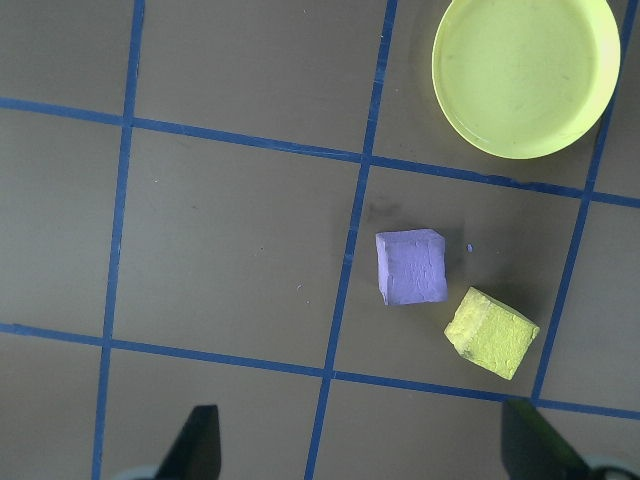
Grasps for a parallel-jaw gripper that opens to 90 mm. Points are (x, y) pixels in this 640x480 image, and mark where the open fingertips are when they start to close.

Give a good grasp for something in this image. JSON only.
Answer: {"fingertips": [[471, 365], [514, 298]]}

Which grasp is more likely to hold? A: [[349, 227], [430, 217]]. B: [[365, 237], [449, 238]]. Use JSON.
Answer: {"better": "B", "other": "slips"}

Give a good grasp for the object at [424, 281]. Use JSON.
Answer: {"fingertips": [[368, 267], [447, 261]]}

